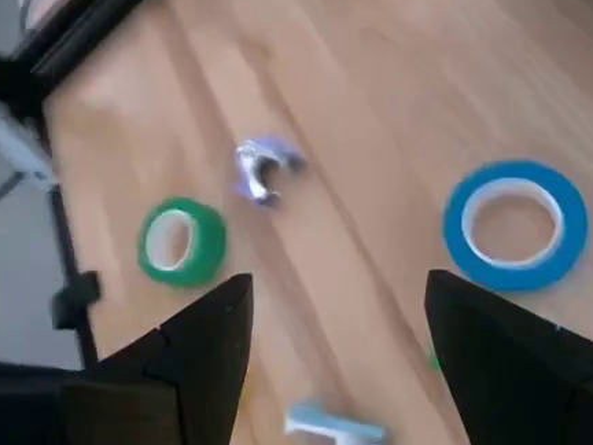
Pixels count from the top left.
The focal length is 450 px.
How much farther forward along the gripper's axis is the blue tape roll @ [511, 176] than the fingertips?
Around 111 mm forward.
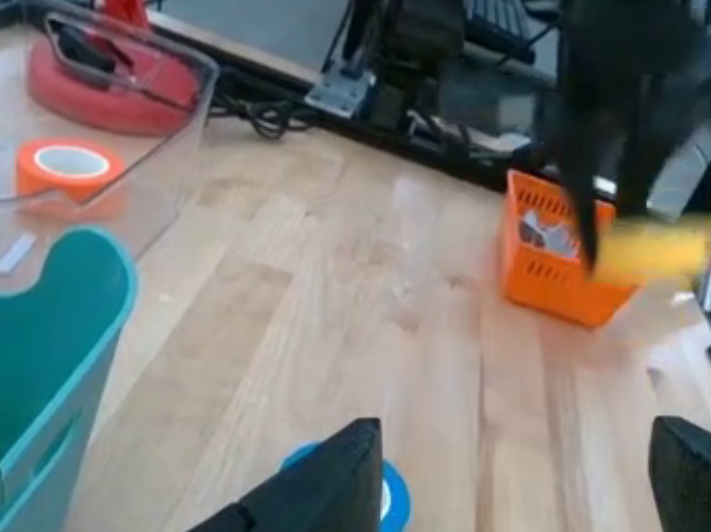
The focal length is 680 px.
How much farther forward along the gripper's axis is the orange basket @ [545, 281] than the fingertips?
Around 408 mm forward.
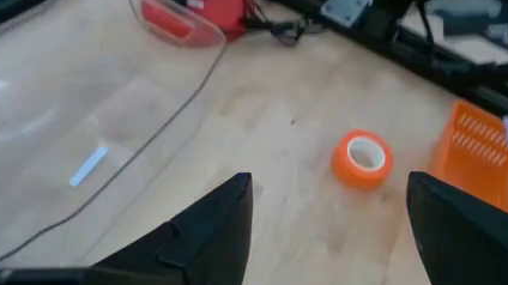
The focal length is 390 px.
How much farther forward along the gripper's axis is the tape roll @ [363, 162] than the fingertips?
Around 273 mm forward.
